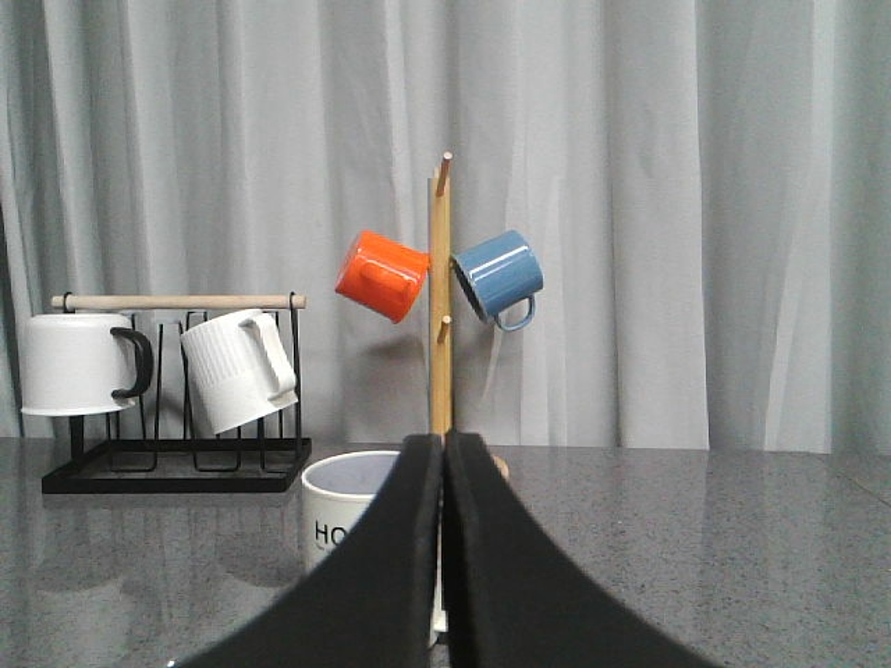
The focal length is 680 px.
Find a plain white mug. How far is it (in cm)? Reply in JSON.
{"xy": [242, 376], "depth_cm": 63.0}
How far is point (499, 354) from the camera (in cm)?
77.8
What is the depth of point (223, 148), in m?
0.788
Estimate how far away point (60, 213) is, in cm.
82.5
